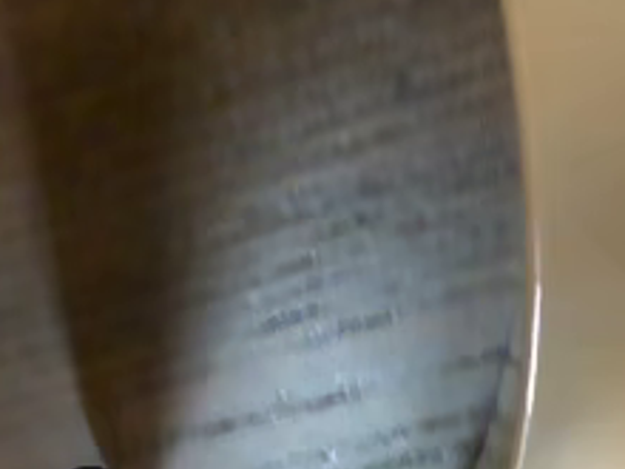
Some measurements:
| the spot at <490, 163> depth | 0.074m |
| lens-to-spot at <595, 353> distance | 0.064m |
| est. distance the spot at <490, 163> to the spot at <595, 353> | 0.019m |
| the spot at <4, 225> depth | 0.089m |
